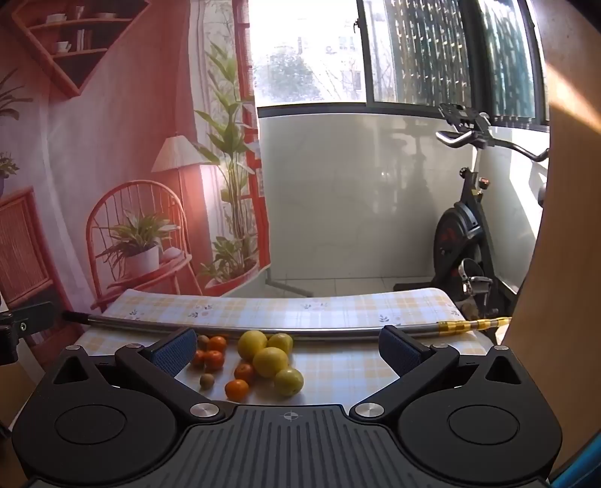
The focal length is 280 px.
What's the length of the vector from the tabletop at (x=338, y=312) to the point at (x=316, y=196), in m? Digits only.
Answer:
1.00
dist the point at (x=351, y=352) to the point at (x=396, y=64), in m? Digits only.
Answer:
1.68
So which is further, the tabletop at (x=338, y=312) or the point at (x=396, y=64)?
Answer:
point at (x=396, y=64)
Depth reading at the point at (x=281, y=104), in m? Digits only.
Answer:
1.44
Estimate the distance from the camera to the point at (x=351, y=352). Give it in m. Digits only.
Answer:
0.51
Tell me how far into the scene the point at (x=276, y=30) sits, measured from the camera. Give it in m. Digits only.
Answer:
1.20
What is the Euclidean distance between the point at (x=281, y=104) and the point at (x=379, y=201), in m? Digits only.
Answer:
0.80
